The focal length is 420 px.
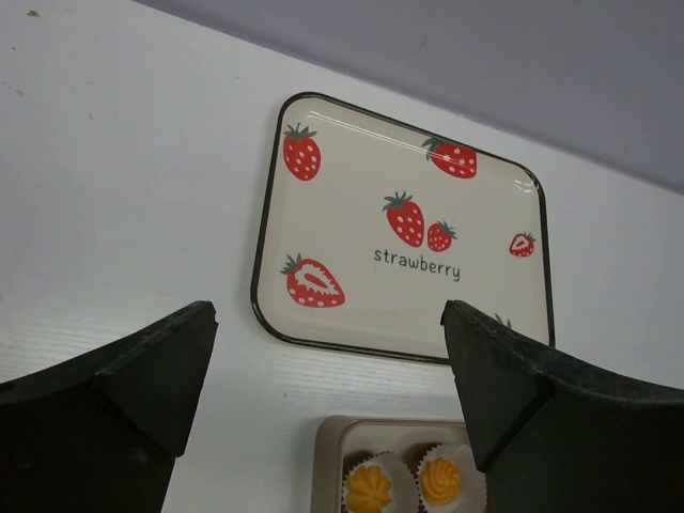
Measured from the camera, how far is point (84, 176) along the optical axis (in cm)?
35.0

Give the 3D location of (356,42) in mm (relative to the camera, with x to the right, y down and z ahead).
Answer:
(12, -237, 448)

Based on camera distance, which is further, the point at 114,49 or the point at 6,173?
the point at 114,49

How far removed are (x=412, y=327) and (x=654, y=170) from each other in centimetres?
51.3

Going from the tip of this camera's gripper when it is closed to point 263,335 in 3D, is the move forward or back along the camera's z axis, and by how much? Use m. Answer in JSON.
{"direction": "forward", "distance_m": 0.222}

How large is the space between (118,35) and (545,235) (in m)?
0.519

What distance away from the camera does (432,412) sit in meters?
0.417

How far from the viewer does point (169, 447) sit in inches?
4.38

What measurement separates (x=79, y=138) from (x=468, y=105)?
434 millimetres

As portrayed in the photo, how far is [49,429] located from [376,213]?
39.9 centimetres

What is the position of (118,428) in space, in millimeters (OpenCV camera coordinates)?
(-47, 35, 87)

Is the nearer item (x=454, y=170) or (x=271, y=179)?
(x=271, y=179)

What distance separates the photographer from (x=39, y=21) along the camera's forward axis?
36.9 cm

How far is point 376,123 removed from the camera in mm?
472

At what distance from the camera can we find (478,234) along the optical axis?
496 millimetres

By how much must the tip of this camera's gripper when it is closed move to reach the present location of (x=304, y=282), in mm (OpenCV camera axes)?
(-33, 3, 248)

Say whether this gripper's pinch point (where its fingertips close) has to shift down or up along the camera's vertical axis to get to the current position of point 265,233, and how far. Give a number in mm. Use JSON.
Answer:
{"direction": "up", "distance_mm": 43}

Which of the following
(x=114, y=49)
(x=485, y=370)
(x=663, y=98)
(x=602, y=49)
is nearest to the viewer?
(x=485, y=370)

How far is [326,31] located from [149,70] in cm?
18.3

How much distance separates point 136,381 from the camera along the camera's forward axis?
94 mm

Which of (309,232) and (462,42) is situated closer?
(309,232)

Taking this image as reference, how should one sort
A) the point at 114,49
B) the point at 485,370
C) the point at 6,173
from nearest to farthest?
the point at 485,370, the point at 6,173, the point at 114,49

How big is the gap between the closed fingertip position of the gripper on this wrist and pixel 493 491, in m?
0.075

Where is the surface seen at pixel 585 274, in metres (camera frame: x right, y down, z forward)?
(0.319, 0.016, 0.550)

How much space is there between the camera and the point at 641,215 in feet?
2.080

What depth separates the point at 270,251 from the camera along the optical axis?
392mm

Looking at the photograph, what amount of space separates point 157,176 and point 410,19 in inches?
11.54
